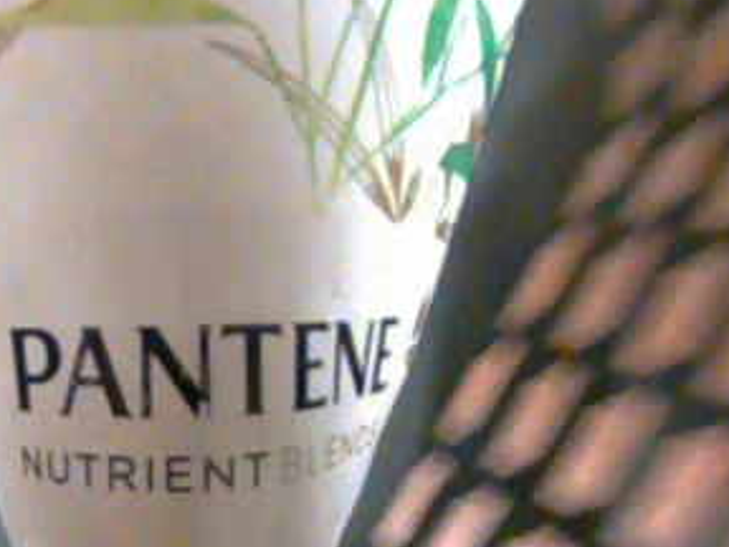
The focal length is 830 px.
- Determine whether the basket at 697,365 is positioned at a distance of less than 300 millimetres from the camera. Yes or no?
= Yes
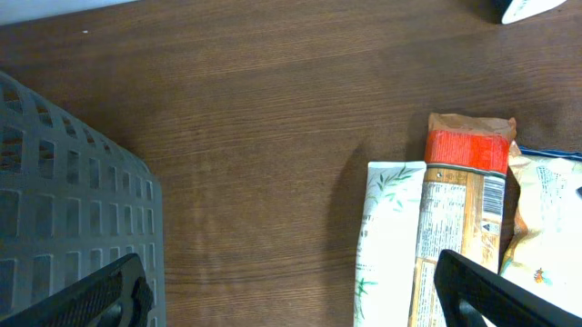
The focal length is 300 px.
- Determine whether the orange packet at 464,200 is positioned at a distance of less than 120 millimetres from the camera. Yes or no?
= No
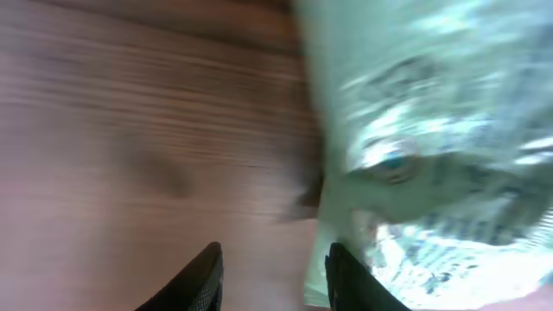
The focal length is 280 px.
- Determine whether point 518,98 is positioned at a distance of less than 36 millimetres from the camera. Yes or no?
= No
